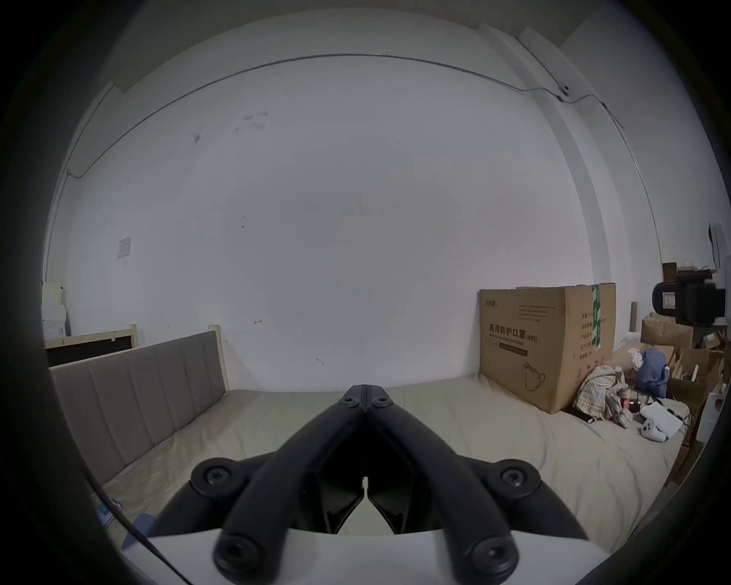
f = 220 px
1. So how far away from us is the surface at (x=195, y=292) in this picture? Answer in inches. Use a full sentence.
In camera coordinates, the surface at (x=195, y=292) has a depth of 41.4 inches.
2. Could you work out the distance between the surface at (x=501, y=187) and the surface at (x=186, y=369)? Answer in inches. Use a full sentence.
Measured in 3D, the distance from the surface at (x=501, y=187) to the surface at (x=186, y=369) is 82.1 inches.
3. Let me know the depth of the surface at (x=228, y=389). Answer in inches. Use a full sentence.
Looking through the camera, the surface at (x=228, y=389) is about 40.5 inches away.
4. I need to know: is the surface at (x=526, y=296) over 60 inches from the camera?
no
5. How far does the surface at (x=501, y=187) lie from the point of view of this shot? Answer in inches. Use a full sentence.
The surface at (x=501, y=187) sits 46.4 inches from the camera.
